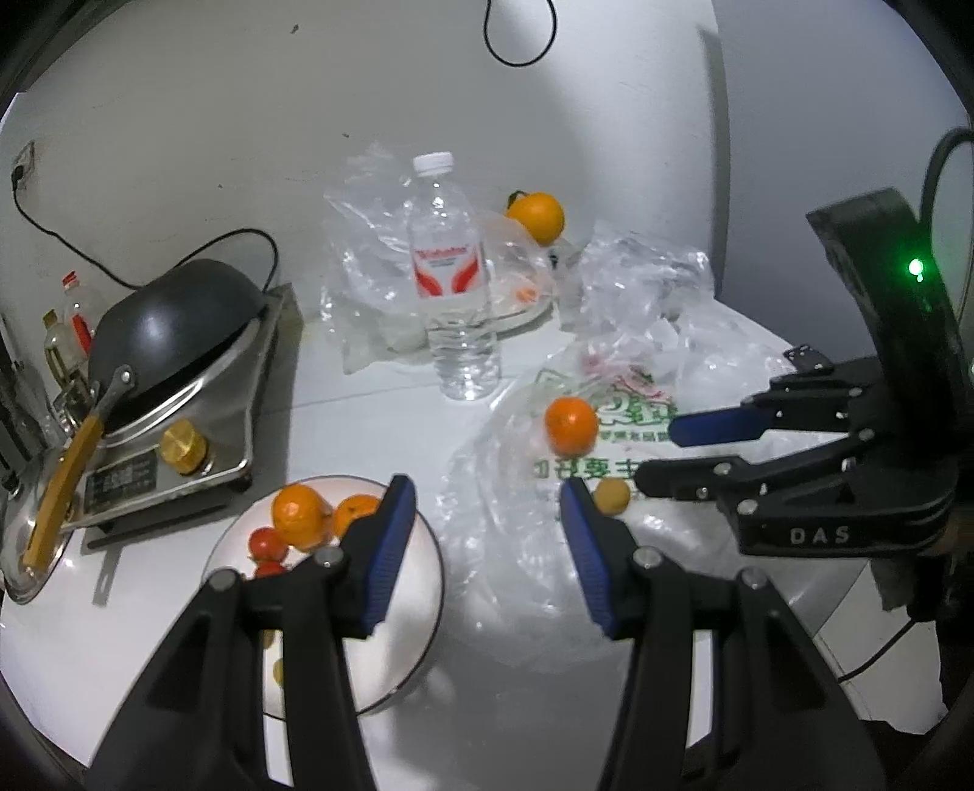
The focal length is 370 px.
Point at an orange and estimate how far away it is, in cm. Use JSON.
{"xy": [570, 418], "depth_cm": 26.8}
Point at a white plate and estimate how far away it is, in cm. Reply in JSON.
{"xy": [383, 660], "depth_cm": 16.4}
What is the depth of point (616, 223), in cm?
70.0
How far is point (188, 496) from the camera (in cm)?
25.4
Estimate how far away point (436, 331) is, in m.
0.322
